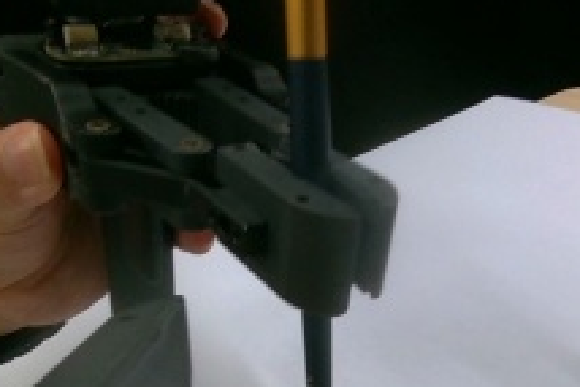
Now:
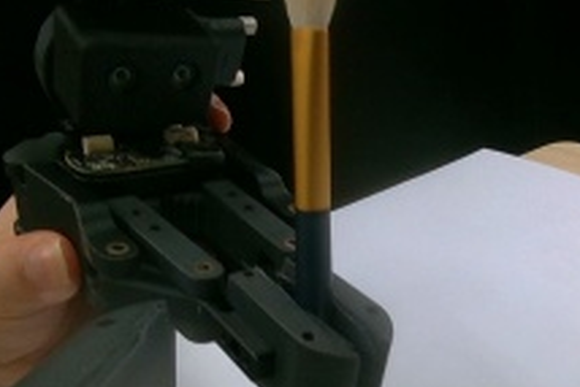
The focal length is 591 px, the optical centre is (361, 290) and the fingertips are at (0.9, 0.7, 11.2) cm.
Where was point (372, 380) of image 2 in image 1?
[376, 255]
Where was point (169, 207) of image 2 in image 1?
[159, 102]
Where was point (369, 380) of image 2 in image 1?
[373, 255]
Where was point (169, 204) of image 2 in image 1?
[159, 100]
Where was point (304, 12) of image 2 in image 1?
out of view
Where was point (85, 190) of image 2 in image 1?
[65, 74]
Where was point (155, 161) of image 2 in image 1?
[142, 52]
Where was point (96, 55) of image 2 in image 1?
out of view
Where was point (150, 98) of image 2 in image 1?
out of view
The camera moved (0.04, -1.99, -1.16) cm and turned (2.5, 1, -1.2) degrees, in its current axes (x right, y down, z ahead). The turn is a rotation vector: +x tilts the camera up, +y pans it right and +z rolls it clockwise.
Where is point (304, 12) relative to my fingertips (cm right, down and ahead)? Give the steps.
Same point in image 1: out of view, so can't triangulate
Depth by eye: about 10.3 cm
Right of the camera = (x - centre x) * depth / focal length = (304 - 361) * 10.3 / 591 = -1.0 cm
Down from the camera = (y - centre y) * depth / focal length = (12 - 290) * 10.3 / 591 = -4.8 cm
From the fingertips = (right, down, depth) - fingertips = (-1.0, -4.8, 10.3) - (0.9, 0.7, 11.2) = (-1.9, -5.5, -0.9) cm
Between the fingers? no
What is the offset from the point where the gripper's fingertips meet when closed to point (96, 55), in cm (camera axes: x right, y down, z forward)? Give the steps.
Same point in image 1: out of view, so can't triangulate
Depth by eye: about 16.0 cm
Right of the camera = (x - centre x) * depth / focal length = (96 - 361) * 16.0 / 591 = -7.2 cm
Down from the camera = (y - centre y) * depth / focal length = (55 - 290) * 16.0 / 591 = -6.4 cm
From the fingertips = (right, down, depth) - fingertips = (-7.2, -6.4, 16.0) - (0.9, 0.7, 11.2) = (-8.1, -7.1, 4.8) cm
Between the fingers? no
